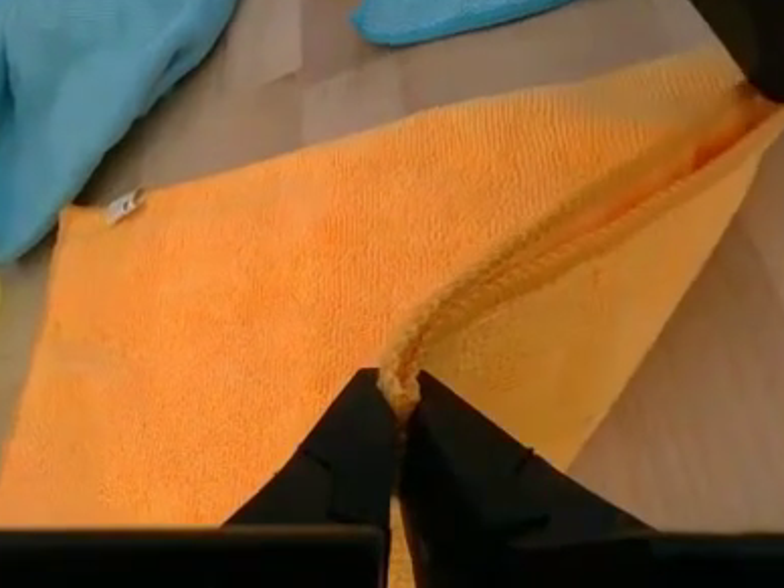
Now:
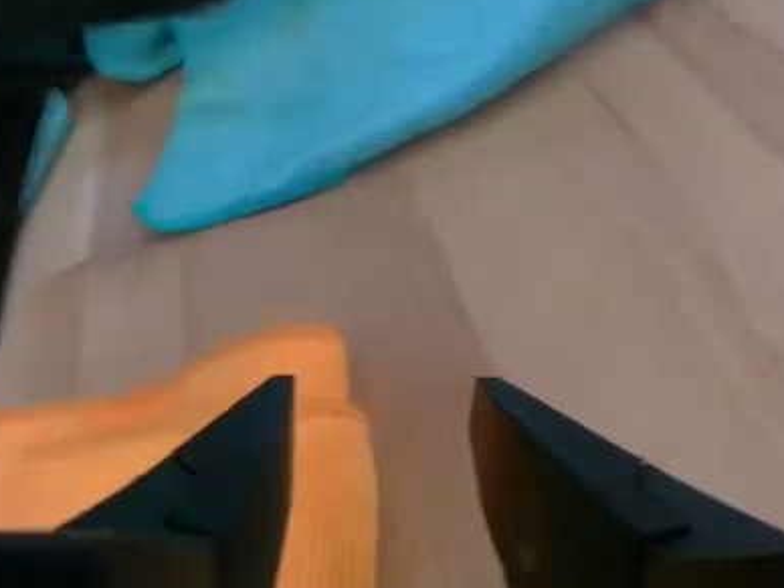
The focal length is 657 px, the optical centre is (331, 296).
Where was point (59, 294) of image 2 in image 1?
[275, 101]
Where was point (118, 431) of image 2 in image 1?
[353, 222]
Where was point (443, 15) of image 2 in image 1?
out of view
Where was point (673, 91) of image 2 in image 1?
out of view
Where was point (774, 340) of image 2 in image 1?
out of view
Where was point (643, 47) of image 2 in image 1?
out of view
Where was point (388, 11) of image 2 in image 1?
out of view
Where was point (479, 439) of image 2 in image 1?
on the gripper
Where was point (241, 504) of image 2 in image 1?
on the gripper
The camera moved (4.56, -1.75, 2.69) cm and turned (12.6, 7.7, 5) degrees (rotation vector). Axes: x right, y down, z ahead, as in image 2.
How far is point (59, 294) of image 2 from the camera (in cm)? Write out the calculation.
Match in image 1: (275, 101)
Lens distortion: small
Corrected for the turn = (275, 101) rotated by (-12.6, -7.7, -5) degrees = (178, 258)
Disparity in x = 178 − 59 = 119 px
Pixels from centre = 178 − 331 = -153 px
Depth = (focal length × move right − pixels from centre × move ahead) ÷ disparity = (657 × 4.56 − (-153) × 2.69) ÷ 119 = (2995.92 − (-411.57)) ÷ 119 = 3407.49 ÷ 119 = 28.6 cm
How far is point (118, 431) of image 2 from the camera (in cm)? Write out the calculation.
Match in image 1: (353, 222)
Lens distortion: small
Corrected for the turn = (353, 222) rotated by (-12.6, -7.7, -5) degrees = (264, 369)
Disparity in x = 264 − 118 = 146 px
Pixels from centre = 264 − 331 = -67 px
Depth = (focal length × move right − pixels from centre × move ahead) ÷ disparity = (657 × 4.56 − (-67) × 2.69) ÷ 146 = (2995.92 − (-180.23)) ÷ 146 = 3176.15 ÷ 146 = 21.8 cm
